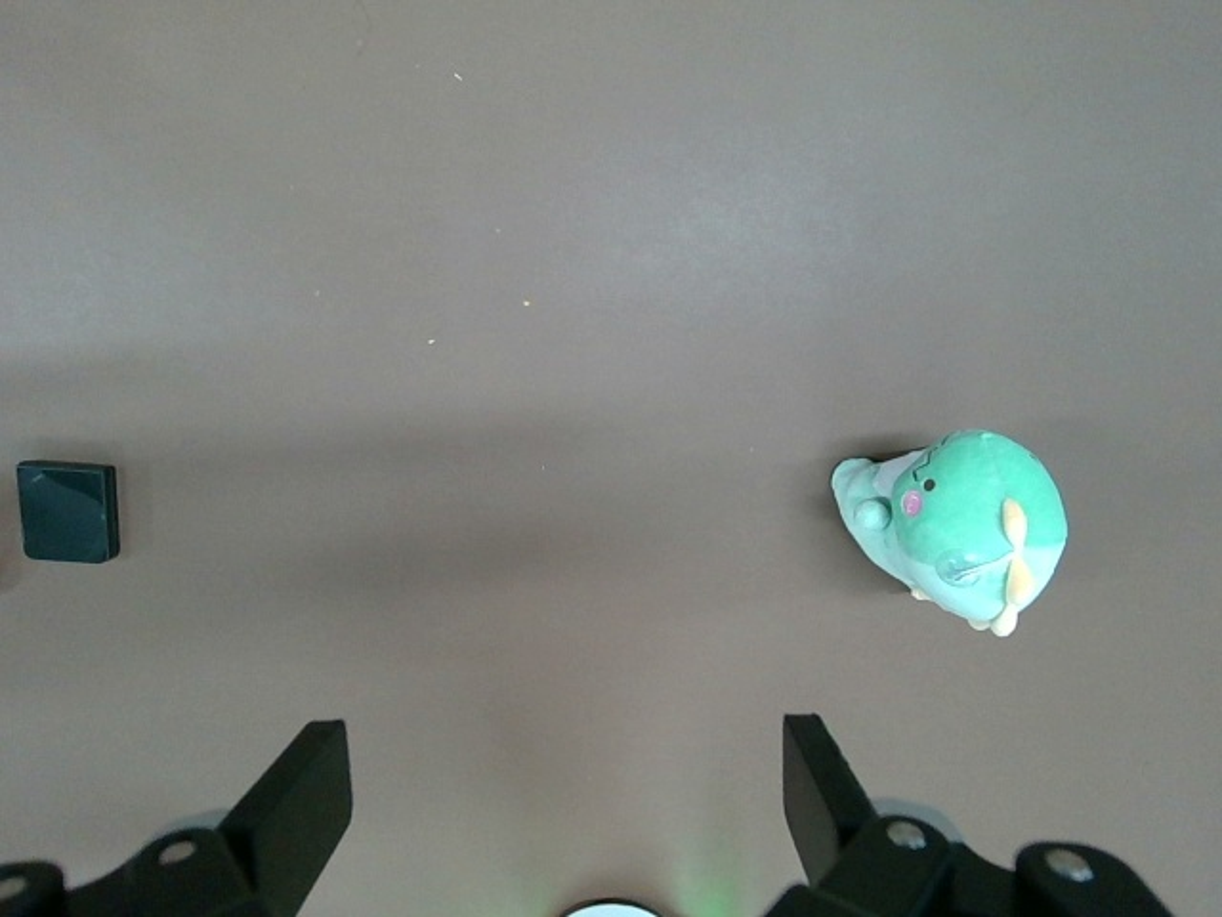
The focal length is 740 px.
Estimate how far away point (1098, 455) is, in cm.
61.3
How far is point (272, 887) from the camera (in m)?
0.12
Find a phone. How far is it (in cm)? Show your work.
Pixel: (67, 512)
Edges: (67, 463), (67, 562)
Span in pixels = 562 - 463 = 99 px
Real span ≈ 8.6 cm
Depth = focal length · real span / span in pixels = 740 · 8.6 / 99 = 64.3 cm
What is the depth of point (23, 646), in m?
0.65
